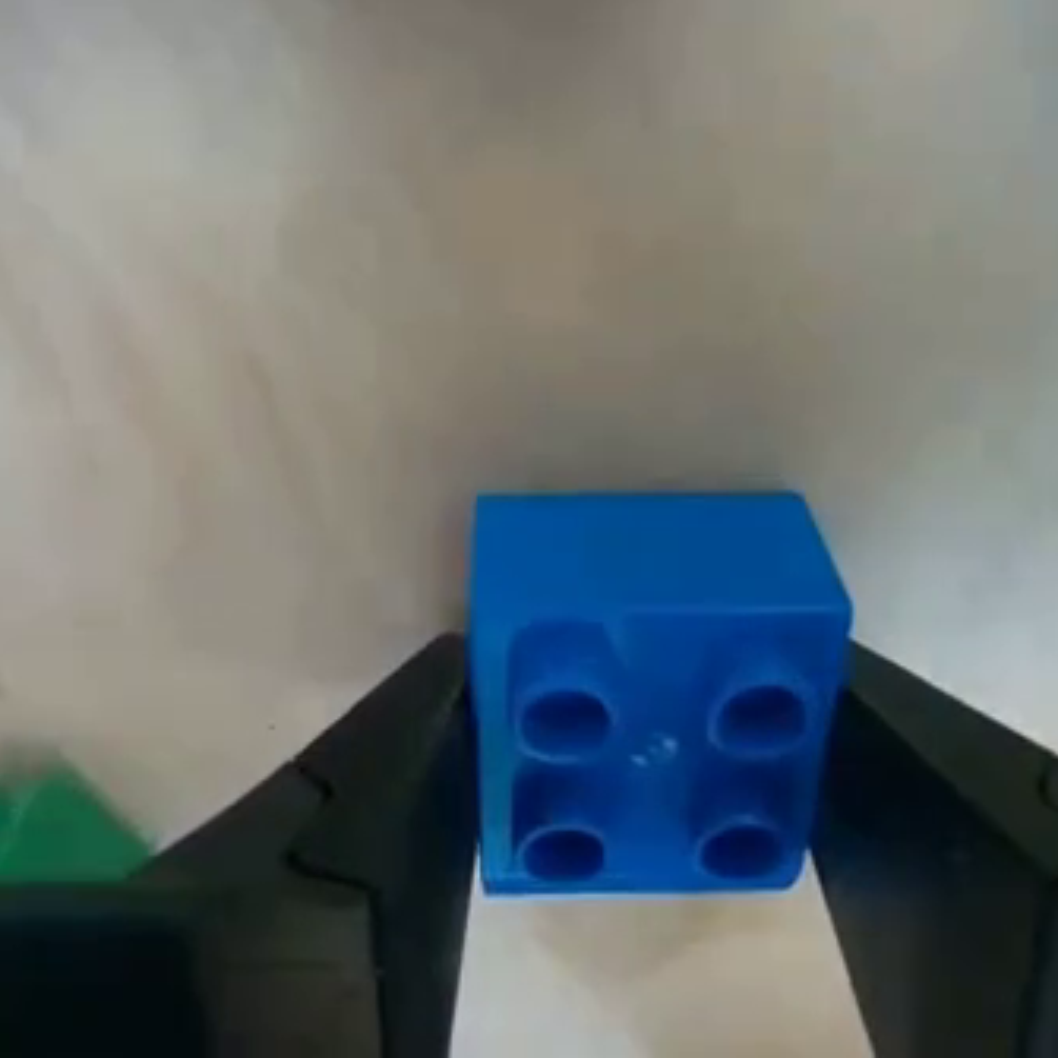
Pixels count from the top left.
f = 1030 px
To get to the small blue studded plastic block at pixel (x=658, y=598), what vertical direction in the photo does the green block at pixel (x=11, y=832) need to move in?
up
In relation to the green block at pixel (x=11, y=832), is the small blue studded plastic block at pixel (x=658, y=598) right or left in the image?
right
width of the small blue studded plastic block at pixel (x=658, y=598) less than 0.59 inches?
No
